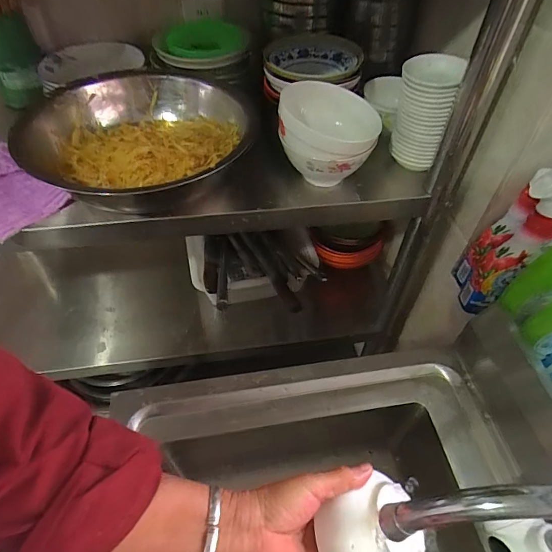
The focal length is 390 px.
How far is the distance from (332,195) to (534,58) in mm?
308

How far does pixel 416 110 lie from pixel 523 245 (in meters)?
0.249

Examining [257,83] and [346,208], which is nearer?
[346,208]

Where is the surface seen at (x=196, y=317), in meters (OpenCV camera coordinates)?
(-0.187, 0.097, 0.920)

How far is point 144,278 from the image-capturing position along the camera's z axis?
38.73 inches

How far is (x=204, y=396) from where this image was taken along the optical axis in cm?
60.6

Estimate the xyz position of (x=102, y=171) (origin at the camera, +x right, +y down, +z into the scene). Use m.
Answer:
(-0.253, -0.153, 0.571)

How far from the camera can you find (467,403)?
1.947 ft

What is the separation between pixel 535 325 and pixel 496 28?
38.6 cm

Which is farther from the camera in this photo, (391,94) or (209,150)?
(391,94)

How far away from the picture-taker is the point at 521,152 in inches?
20.76

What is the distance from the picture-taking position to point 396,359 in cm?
64.1

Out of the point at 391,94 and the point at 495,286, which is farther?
the point at 391,94

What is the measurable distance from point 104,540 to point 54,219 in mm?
437

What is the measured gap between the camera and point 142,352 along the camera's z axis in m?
0.872

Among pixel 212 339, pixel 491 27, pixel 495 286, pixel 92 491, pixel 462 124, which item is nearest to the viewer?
pixel 92 491

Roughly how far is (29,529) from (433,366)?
1.837 feet

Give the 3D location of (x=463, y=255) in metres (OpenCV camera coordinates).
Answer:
(0.321, -0.036, 0.665)

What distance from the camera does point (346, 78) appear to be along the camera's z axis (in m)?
0.635

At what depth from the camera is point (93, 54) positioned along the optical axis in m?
0.799

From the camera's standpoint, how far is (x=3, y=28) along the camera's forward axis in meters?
0.700

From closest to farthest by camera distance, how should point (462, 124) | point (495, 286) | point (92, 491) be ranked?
point (92, 491) < point (462, 124) < point (495, 286)

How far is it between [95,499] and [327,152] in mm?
467
